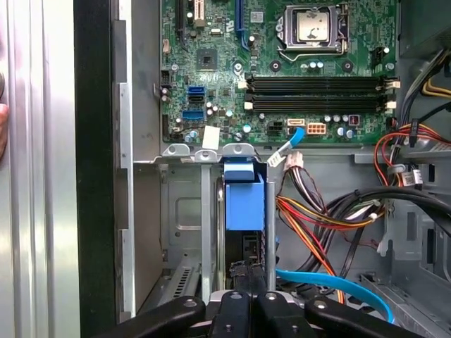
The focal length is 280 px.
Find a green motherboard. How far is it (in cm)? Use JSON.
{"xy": [256, 70], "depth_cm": 29.0}
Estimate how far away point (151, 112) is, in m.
0.266
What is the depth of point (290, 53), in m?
0.290
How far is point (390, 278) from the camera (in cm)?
30.1
